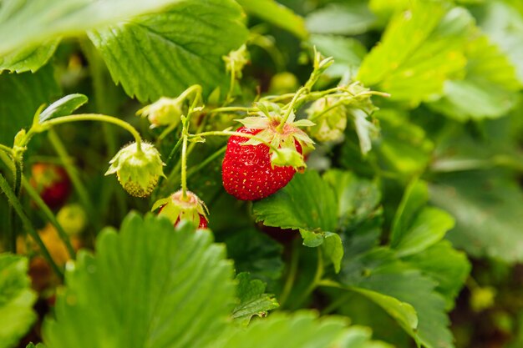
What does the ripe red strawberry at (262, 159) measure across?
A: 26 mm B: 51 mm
A
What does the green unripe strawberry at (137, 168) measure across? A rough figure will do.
18 mm
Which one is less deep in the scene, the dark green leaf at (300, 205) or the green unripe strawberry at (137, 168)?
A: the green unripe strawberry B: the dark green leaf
A
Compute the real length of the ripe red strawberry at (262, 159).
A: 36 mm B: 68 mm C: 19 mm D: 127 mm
A
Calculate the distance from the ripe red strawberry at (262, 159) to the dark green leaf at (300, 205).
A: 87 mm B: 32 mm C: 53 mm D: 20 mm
B
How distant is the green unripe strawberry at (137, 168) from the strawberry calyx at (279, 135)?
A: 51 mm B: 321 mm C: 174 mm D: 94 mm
A
